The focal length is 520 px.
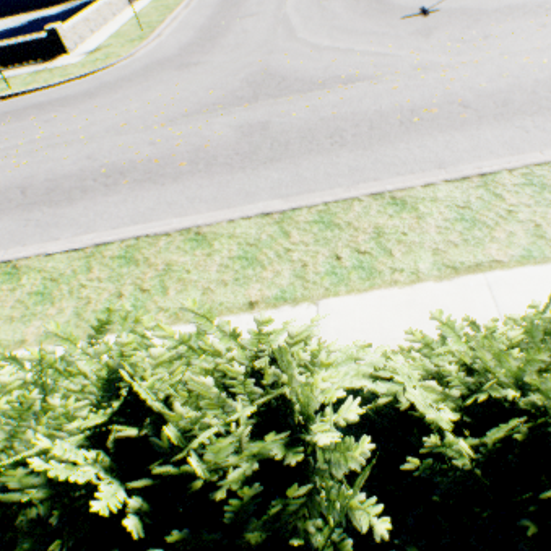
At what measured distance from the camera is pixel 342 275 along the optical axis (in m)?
5.72

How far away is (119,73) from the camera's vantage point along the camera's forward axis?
15382 mm

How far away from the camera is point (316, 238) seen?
6.42 m

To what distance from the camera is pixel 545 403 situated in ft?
9.56

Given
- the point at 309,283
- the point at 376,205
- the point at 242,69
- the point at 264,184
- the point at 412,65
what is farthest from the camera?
the point at 242,69

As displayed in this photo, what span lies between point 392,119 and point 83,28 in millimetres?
15382

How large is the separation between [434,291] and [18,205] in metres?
7.79

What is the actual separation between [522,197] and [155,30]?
16.4 meters

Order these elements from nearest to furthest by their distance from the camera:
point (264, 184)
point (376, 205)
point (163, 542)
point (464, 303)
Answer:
point (163, 542) < point (464, 303) < point (376, 205) < point (264, 184)

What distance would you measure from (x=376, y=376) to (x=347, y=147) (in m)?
5.50

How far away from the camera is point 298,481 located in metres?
3.18

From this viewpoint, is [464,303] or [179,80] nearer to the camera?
[464,303]

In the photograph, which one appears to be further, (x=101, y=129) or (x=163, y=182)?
(x=101, y=129)

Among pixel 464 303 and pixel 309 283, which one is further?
pixel 309 283

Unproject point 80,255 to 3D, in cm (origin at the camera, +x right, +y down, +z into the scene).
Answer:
(-259, -28, 767)

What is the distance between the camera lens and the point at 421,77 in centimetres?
977

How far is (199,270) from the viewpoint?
259 inches

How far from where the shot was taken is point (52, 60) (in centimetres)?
1842

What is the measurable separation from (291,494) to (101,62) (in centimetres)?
1647

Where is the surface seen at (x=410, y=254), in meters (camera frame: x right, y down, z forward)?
(1.54, -0.24, 5.66)

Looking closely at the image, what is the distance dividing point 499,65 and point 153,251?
7.16m

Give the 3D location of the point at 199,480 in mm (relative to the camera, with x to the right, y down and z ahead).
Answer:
(-429, 1230, 3260)

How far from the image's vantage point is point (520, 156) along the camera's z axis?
22.2 feet
